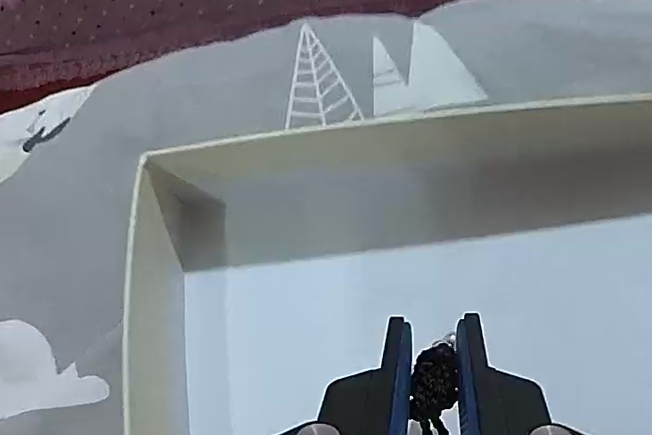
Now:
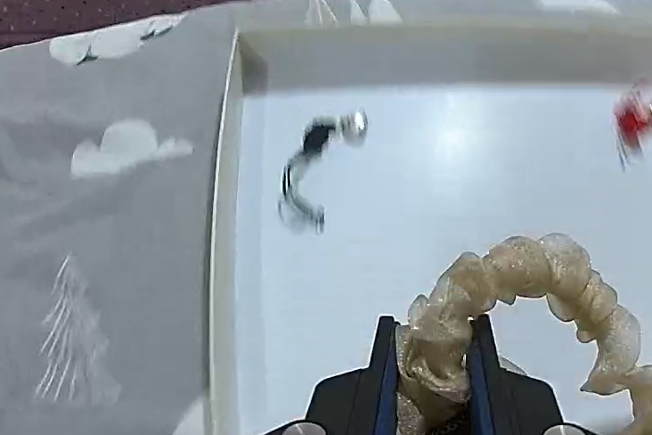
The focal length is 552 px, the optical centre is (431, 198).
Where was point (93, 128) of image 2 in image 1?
out of view
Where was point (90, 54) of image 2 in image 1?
out of view
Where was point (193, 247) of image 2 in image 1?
out of view
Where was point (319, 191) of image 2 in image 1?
out of view
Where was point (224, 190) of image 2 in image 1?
out of view
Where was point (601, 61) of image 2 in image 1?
out of view
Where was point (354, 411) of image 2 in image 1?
on the gripper
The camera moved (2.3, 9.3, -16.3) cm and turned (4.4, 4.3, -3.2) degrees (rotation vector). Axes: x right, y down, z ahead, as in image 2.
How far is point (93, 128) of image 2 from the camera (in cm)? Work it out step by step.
Match in image 1: out of view, so can't triangulate
Depth ≈ 29.4 cm
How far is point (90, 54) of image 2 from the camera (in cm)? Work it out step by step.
Match in image 1: out of view, so can't triangulate
Depth ≈ 32.3 cm
